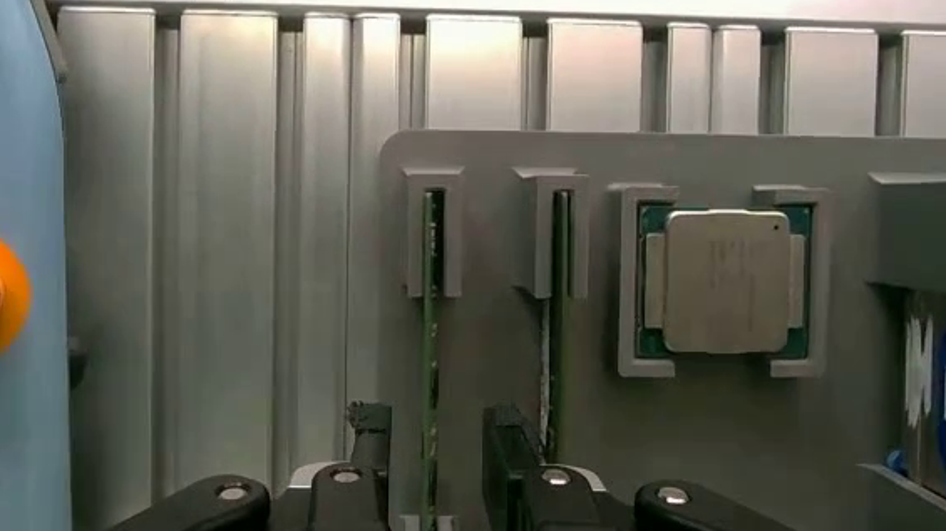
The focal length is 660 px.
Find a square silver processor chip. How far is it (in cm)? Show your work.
Pixel: (725, 257)
Opposite edges: (725, 352), (729, 210)
Apparent size = sqrt((729 - 725)^2 + (352 - 210)^2) = 142 px
True size: about 4.3 cm
Depth = focal length * true size / apparent size = 660 * 4.3 / 142 = 20.0 cm
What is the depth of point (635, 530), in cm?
10.0
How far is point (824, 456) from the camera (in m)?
0.214
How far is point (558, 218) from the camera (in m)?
0.185
